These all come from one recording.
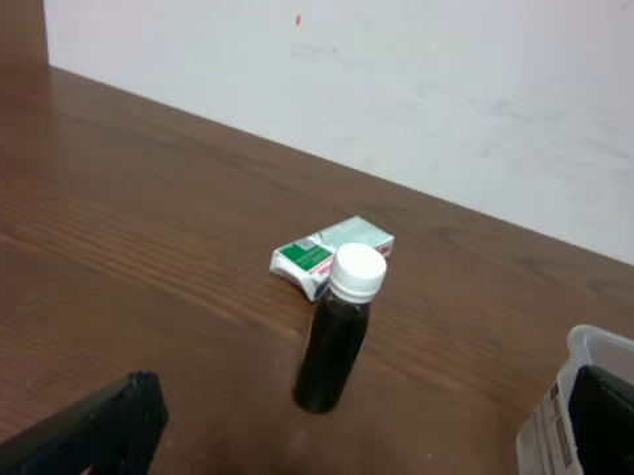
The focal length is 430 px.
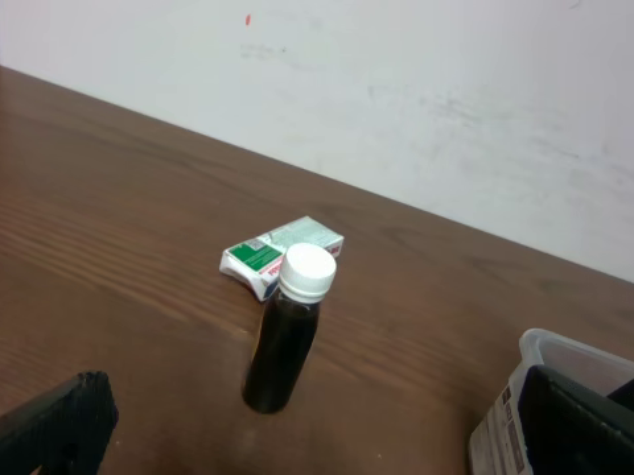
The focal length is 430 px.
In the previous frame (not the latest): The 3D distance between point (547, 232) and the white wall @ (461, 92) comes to 23.8 cm.
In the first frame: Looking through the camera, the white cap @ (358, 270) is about 22.8 cm away.
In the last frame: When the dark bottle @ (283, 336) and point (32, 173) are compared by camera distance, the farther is point (32, 173).
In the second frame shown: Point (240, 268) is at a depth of 35.2 cm.
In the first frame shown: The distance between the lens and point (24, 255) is 34.2 cm.
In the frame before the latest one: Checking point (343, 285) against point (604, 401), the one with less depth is point (604, 401).
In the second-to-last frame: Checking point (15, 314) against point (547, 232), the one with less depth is point (15, 314).
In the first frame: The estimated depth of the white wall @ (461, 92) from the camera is 52.9 cm.
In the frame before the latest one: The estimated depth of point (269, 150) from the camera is 60.5 cm.
